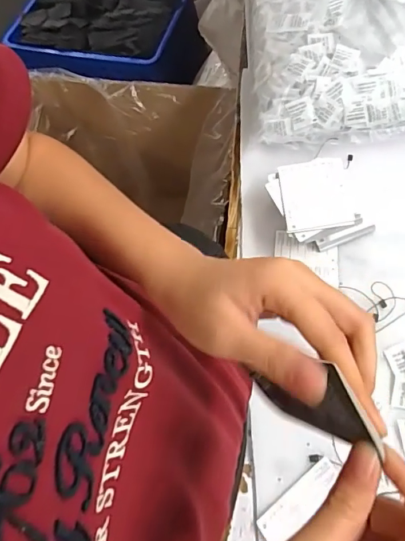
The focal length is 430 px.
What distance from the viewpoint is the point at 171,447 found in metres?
0.30

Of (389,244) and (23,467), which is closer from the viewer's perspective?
(23,467)

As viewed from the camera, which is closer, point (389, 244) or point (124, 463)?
point (124, 463)

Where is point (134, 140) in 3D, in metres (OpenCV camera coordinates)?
(-0.151, -0.330, 1.035)

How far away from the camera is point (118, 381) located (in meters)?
0.25

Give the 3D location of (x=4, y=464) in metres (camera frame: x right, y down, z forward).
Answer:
(-0.070, 0.067, 0.198)

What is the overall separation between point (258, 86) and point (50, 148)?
0.41 meters

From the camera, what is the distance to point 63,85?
3.354 feet

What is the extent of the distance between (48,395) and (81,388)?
18 millimetres

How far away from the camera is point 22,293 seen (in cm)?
20.4

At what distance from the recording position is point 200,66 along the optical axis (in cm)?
143.6

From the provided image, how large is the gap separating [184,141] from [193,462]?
79.7cm

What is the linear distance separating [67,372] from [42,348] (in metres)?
0.02

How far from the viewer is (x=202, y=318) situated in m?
0.24

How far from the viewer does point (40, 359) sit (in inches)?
8.18

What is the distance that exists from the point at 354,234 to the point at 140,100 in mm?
629

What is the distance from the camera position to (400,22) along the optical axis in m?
0.59

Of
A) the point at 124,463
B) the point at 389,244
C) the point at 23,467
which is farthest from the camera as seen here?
the point at 389,244

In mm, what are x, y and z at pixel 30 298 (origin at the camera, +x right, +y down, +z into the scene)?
(-69, 6, 206)

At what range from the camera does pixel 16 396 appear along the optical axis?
0.662ft

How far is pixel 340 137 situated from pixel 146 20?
3.651ft

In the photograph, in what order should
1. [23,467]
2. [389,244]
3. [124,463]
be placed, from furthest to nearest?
[389,244] → [124,463] → [23,467]
